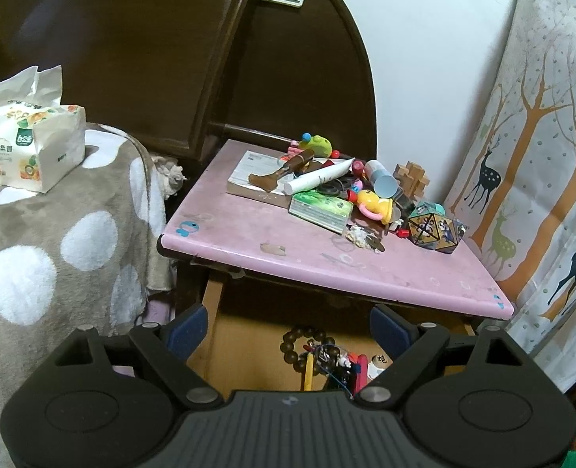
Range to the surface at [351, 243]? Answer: around 34.9 centimeters
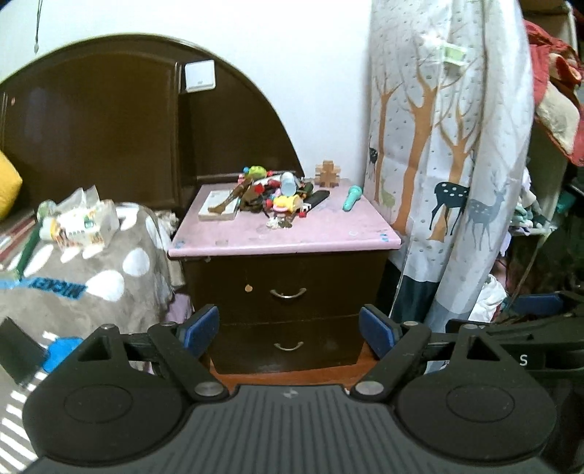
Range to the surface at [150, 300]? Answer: around 48.2 centimeters
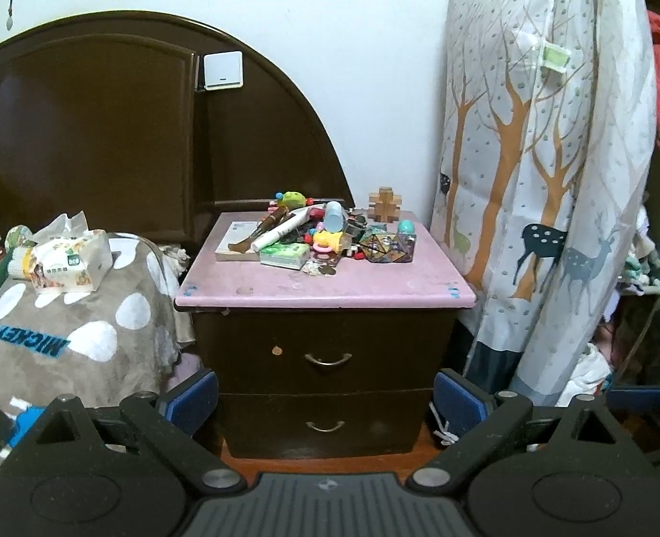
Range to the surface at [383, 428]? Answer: around 72.1 centimeters
